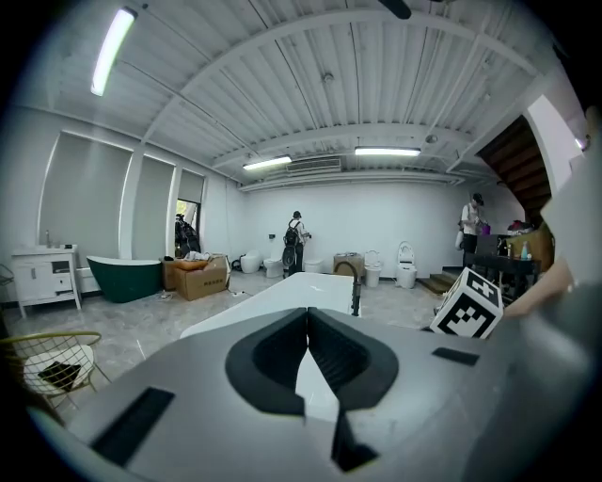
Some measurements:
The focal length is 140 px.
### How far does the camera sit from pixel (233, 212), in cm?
approximately 381.8 centimetres

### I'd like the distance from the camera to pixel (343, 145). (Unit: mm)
approximately 2410 millimetres

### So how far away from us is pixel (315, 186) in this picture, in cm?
approximately 360.1 centimetres

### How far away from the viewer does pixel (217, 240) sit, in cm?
approximately 338.1 centimetres

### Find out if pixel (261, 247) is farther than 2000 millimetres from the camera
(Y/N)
Y

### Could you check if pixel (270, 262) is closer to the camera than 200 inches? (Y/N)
Y

